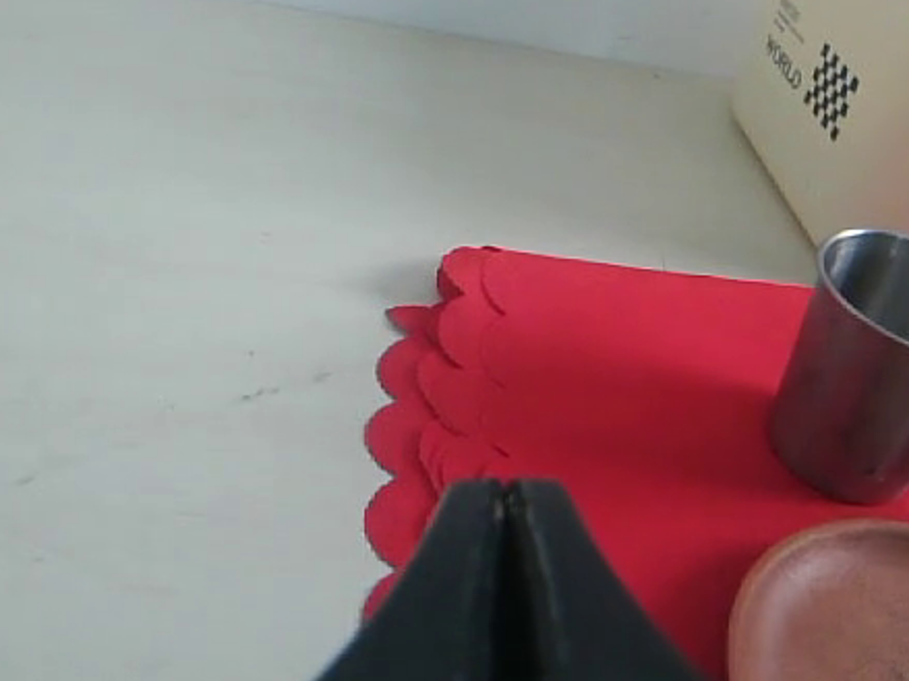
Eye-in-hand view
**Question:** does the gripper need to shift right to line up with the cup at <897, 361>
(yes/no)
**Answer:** Yes.

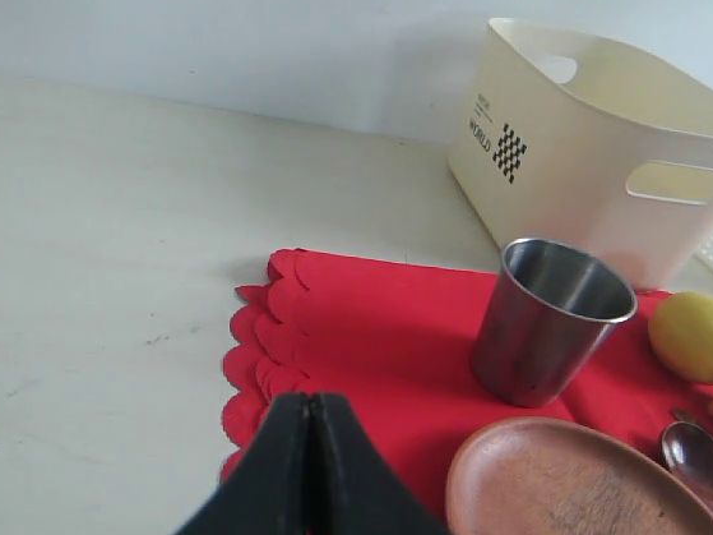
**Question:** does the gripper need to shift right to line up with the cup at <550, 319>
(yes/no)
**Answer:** Yes.

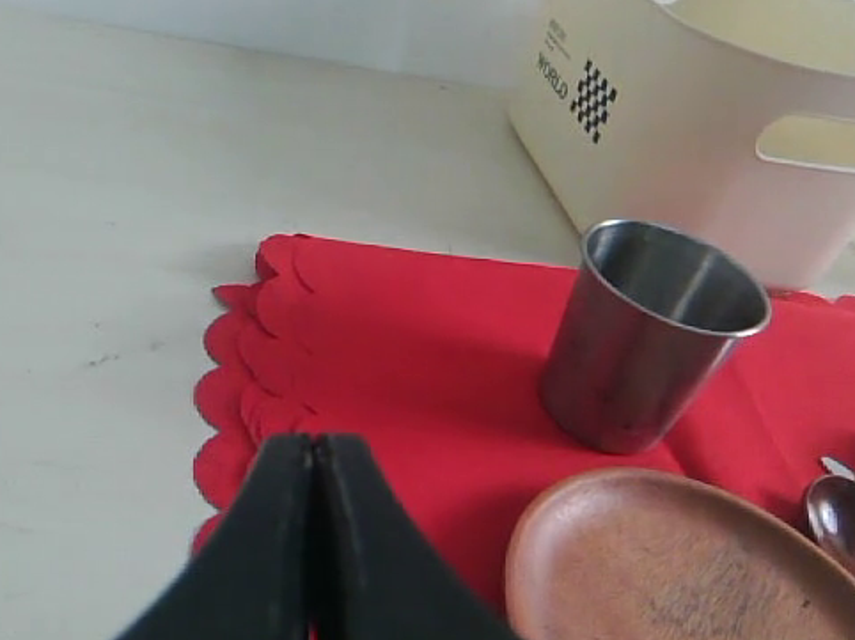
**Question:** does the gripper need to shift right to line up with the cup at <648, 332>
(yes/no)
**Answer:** Yes.

